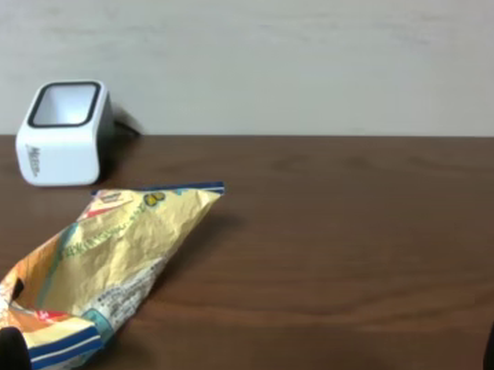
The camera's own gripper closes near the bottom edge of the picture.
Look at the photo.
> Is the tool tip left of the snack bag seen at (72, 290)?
Nope.
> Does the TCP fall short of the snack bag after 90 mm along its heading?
Yep.
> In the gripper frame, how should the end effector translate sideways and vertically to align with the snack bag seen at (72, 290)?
Left by 129 mm and down by 117 mm.
